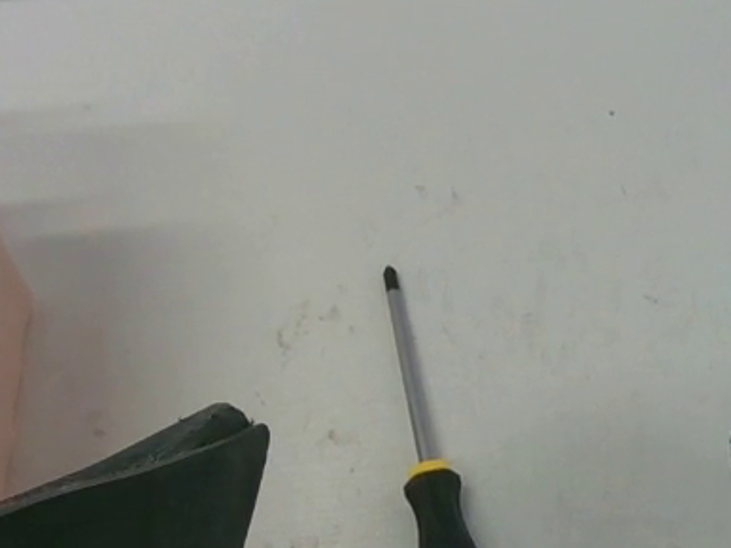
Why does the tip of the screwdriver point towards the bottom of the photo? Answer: It points towards the top.
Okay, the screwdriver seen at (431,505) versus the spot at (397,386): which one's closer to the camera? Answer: The screwdriver seen at (431,505).
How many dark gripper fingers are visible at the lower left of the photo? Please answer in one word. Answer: One
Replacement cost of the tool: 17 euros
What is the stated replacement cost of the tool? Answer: The stated replacement cost is 17 euros.
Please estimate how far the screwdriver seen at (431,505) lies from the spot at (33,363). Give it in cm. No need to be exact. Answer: 18 centimeters.
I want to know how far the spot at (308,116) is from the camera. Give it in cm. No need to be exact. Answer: 43 centimeters.
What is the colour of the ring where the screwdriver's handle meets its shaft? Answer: The ring is yellow.
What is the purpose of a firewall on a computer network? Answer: A firewall monitors network traffic and blocks connections that are not permitted.
